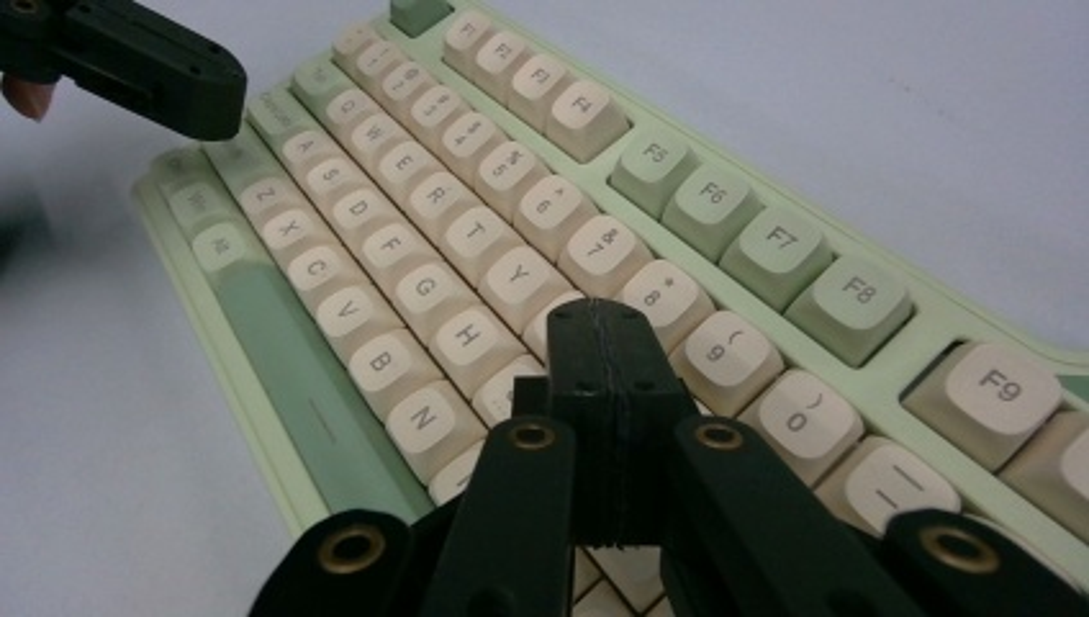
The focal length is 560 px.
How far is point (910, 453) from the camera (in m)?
0.099
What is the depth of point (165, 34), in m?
0.146
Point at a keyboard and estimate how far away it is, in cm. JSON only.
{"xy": [514, 258], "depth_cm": 13.9}
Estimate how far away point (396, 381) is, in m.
0.129
